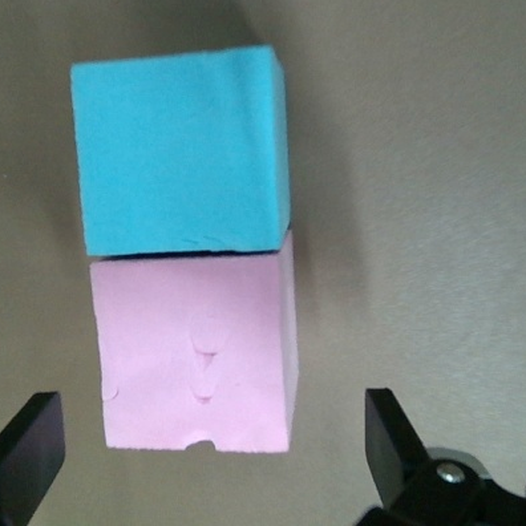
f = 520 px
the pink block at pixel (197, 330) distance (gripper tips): 0.9 in
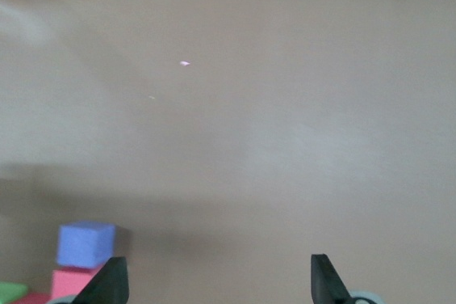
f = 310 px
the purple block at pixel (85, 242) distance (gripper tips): 15.9 in
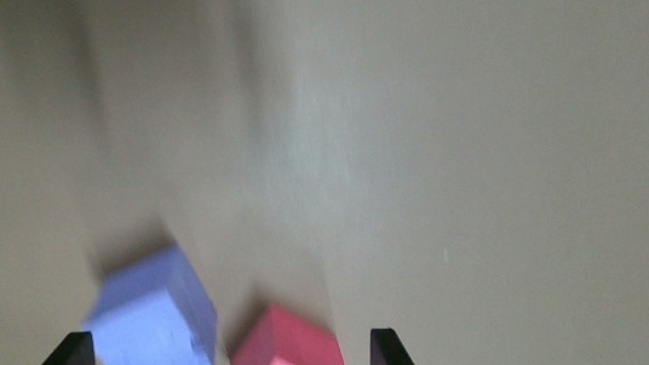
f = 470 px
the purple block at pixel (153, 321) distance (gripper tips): 5.0 in
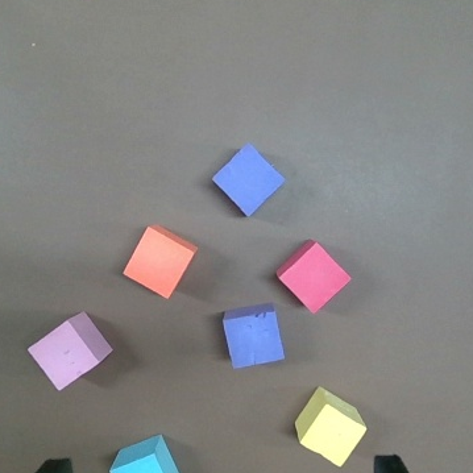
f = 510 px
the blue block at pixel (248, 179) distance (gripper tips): 17.2 in
